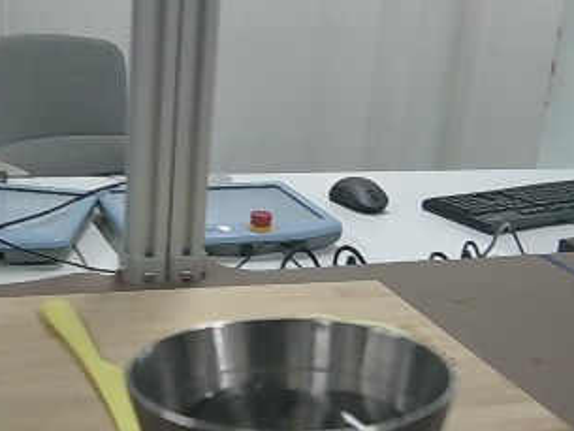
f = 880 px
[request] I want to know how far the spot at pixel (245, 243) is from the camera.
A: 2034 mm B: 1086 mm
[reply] B
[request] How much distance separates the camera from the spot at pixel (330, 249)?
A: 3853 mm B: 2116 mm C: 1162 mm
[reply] C
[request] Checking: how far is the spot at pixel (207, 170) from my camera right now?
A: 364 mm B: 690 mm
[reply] B
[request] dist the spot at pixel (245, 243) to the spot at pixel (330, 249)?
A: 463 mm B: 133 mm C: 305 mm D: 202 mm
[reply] B
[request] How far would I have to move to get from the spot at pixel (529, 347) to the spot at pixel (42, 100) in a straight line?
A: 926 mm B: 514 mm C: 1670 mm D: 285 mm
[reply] C
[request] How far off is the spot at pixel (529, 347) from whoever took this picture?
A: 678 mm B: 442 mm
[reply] A
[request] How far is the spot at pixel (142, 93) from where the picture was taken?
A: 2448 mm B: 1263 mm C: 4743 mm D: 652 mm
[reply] D
